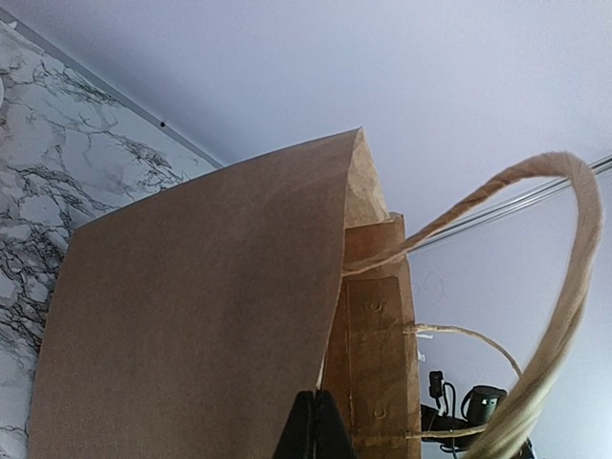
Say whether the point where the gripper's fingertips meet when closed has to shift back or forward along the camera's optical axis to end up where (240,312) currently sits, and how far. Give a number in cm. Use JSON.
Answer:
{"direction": "forward", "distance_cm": 3.0}

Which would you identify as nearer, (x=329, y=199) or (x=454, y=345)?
(x=329, y=199)

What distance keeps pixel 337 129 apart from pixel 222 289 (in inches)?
21.06

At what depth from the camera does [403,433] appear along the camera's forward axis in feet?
0.578

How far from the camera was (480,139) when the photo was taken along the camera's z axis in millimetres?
644

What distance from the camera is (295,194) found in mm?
141

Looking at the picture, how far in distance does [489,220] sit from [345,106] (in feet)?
1.995

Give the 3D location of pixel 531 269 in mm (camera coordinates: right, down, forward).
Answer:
(615, 93, 761)

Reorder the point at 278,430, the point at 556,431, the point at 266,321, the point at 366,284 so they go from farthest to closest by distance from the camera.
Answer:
the point at 556,431 → the point at 366,284 → the point at 266,321 → the point at 278,430

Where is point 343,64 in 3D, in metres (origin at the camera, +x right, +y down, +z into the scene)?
(0.053, -0.286, 0.487)

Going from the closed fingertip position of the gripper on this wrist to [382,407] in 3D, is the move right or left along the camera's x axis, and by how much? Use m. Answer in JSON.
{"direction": "right", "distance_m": 0.045}

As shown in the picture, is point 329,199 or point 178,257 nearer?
point 329,199

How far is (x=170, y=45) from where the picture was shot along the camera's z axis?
1.368 feet

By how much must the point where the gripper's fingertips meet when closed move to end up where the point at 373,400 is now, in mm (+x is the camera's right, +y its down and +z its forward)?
(40, 56, 100)

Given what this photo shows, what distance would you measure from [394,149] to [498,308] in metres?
0.523

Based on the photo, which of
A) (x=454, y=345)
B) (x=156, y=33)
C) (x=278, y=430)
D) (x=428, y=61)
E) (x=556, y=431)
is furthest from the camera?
(x=454, y=345)

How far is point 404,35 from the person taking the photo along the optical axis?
44.4 centimetres

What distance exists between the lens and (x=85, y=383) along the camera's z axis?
0.501ft

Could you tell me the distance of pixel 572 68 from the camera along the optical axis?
461mm

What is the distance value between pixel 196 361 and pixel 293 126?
0.539 meters

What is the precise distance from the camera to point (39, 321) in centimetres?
24.9

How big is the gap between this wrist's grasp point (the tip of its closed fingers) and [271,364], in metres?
0.022

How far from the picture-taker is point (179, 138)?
0.556m

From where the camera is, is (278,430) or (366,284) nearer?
(278,430)

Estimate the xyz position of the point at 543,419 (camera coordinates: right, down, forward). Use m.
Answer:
(0.578, 0.458, 0.572)

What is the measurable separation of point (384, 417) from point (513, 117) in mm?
682

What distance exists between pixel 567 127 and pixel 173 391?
36.17 inches
